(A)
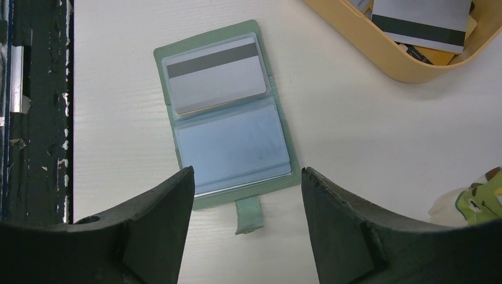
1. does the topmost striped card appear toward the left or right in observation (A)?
right
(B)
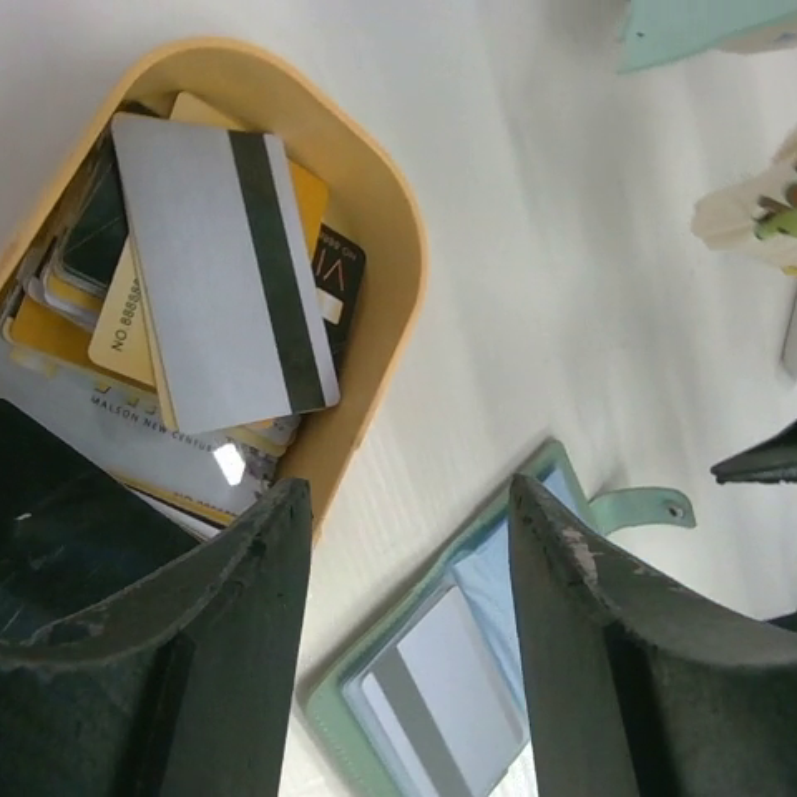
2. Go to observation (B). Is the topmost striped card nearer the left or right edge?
left
